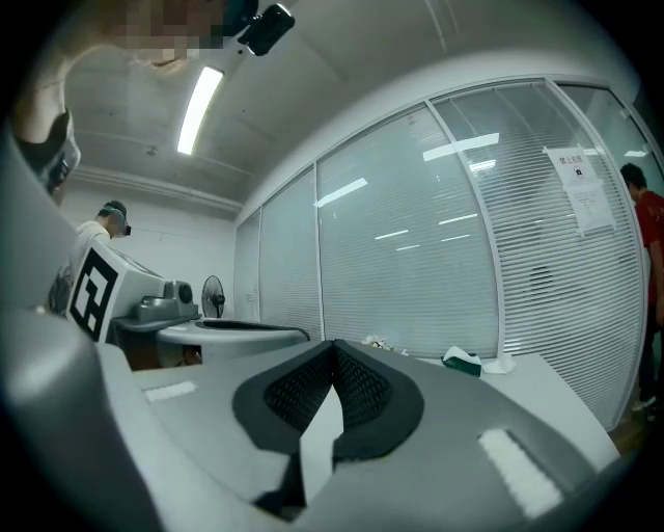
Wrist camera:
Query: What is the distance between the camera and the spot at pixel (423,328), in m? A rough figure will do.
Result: Maybe 0.68 meters.
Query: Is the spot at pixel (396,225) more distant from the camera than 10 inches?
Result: yes
